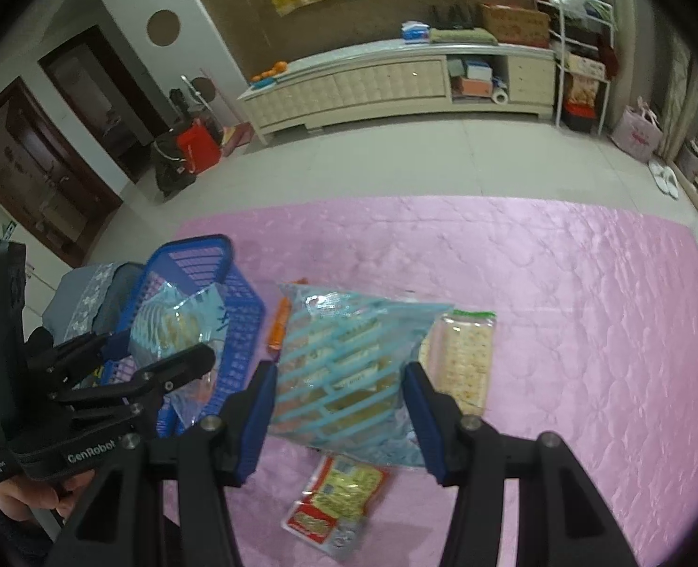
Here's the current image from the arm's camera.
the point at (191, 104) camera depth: 1549 mm
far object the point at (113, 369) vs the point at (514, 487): the point at (113, 369)
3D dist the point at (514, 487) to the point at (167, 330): 343 mm
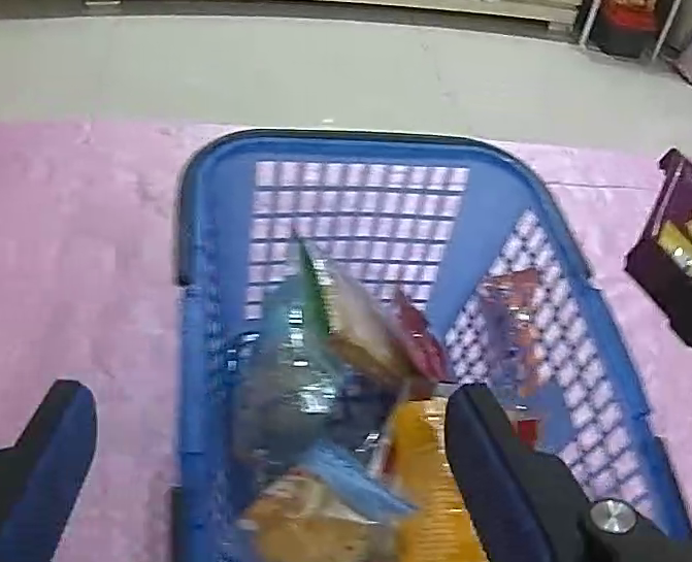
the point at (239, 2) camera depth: 1505 mm
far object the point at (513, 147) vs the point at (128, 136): the point at (513, 147)
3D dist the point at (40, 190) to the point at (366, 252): 239 mm
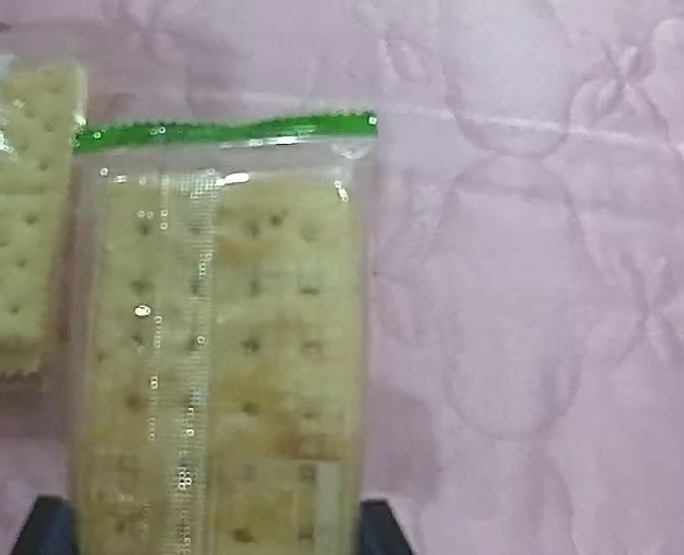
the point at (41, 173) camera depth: 144 mm
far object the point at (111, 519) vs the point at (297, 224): the point at (297, 224)
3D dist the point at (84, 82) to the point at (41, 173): 30 mm
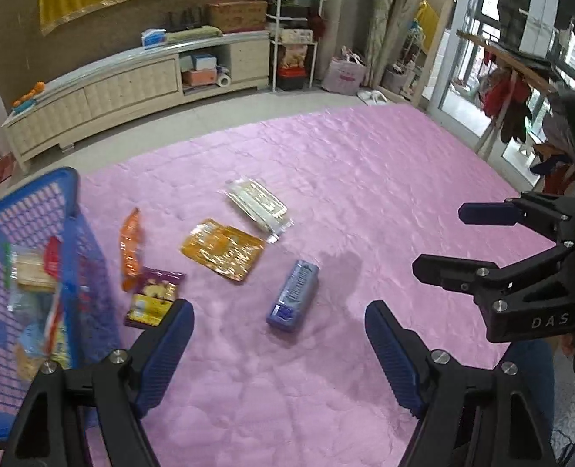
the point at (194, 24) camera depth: 1210 mm
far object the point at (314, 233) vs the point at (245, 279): the point at (314, 233)
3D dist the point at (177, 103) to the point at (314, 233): 1438 mm
